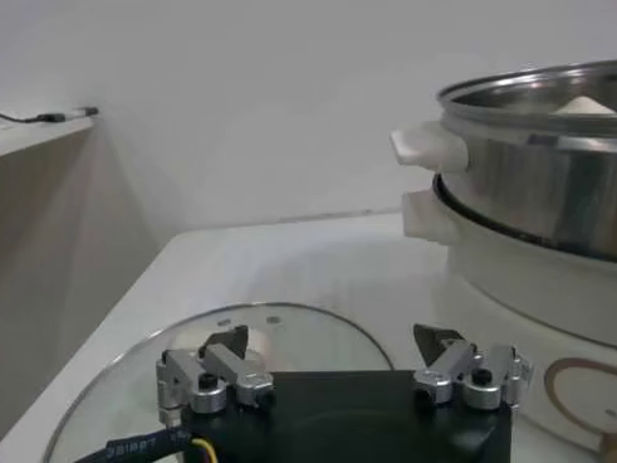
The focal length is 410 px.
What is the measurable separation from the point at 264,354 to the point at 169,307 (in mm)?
229

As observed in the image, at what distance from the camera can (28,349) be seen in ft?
2.71

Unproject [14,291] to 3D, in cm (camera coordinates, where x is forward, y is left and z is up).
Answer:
(77.3, 55.6, -11.3)

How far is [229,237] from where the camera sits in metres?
0.66

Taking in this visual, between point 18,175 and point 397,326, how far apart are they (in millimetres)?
661

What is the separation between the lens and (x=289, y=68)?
602mm

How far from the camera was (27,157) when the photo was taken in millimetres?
670

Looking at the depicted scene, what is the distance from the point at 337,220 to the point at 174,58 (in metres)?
0.34

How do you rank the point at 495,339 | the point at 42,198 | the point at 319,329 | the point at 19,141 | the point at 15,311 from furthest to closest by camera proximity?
the point at 15,311, the point at 42,198, the point at 19,141, the point at 319,329, the point at 495,339

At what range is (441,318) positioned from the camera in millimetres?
412

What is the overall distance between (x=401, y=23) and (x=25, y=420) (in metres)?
0.62

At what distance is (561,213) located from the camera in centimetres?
21.7

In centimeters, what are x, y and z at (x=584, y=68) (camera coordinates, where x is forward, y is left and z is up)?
(38.8, -26.2, 15.4)

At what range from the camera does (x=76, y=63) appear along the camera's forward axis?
61.4 cm

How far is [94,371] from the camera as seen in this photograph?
401mm

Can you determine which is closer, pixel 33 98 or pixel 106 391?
pixel 106 391

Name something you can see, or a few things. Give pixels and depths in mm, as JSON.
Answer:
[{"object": "lid", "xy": [118, 400], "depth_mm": 358}]

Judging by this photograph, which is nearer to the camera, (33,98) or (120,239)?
(33,98)
